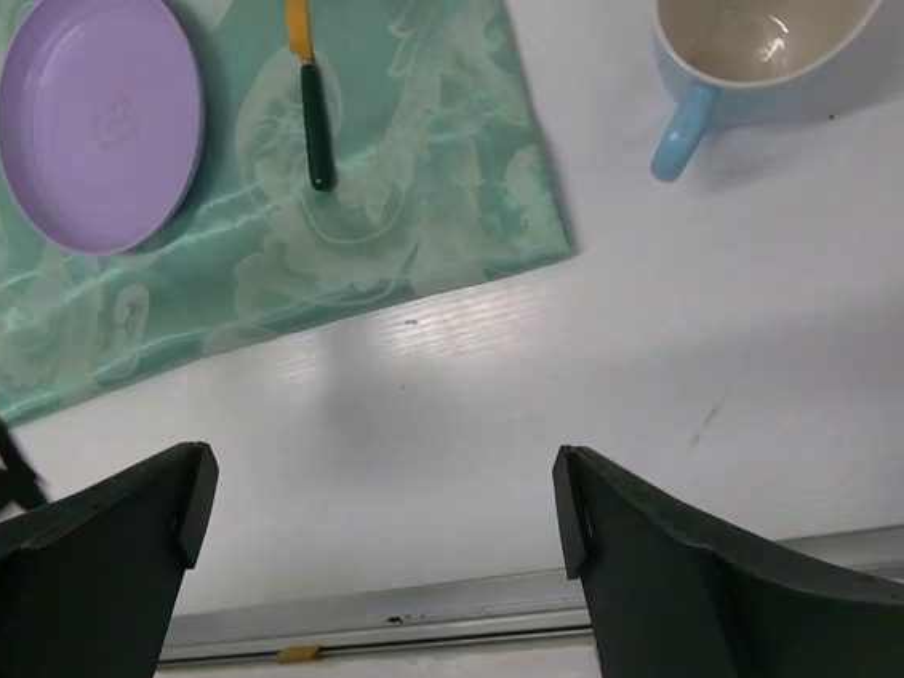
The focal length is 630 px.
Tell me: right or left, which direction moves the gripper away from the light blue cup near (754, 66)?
Left.
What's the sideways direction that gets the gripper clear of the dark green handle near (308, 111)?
Right.
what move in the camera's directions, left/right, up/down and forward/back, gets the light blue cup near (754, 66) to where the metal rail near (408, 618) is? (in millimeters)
180 mm left, then 334 mm down, then 121 mm forward.
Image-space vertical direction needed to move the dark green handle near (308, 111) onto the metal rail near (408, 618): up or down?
Down.
